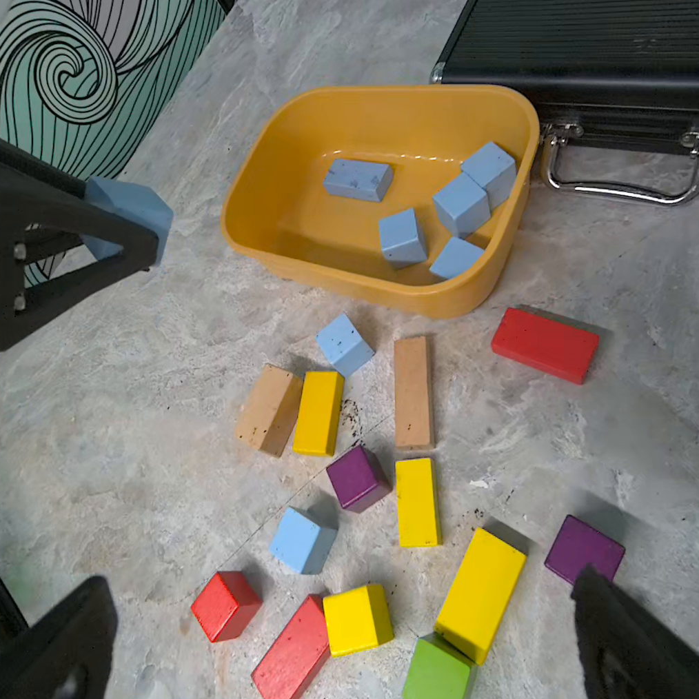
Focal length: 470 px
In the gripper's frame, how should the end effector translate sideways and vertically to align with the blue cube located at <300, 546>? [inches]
You'd move 0.9 in left and 6.4 in down.
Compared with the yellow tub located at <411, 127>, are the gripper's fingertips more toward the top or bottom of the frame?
The gripper's fingertips are nearer the bottom of the frame than the yellow tub located at <411, 127>.
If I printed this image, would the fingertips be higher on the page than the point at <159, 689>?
Yes.
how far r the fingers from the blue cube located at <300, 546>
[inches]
Approximately 8.8 in.
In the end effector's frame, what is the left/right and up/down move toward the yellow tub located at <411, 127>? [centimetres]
Move 6.5 cm right and 5.9 cm up.
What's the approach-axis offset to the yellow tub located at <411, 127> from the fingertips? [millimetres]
That'd be 372 mm.
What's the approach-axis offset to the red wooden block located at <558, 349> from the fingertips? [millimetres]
About 204 mm.
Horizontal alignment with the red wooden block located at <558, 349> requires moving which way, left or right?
Right, as far as I can tell.
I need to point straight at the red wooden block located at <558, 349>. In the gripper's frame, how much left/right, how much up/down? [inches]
You'd move 5.6 in right and 2.1 in down.
